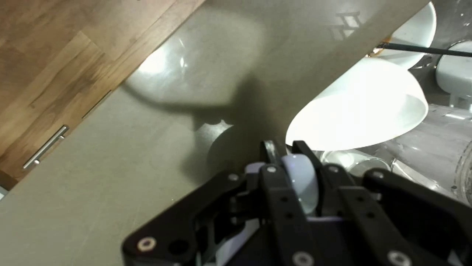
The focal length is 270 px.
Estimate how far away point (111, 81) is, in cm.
105.5
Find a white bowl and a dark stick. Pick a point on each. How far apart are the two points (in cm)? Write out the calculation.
White bowl: pixel (369, 108), depth ≈ 32.0 cm
Dark stick: pixel (441, 51), depth ≈ 31.1 cm
Gap in the image plane ≈ 10.1 cm
Depth gap = 32.0 - 31.1 = 0.9 cm
Distance = √(gap in the image plane² + depth gap²) = √(10.1² + 0.9²) = 10.1 cm
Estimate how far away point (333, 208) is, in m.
0.10
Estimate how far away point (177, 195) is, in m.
0.20
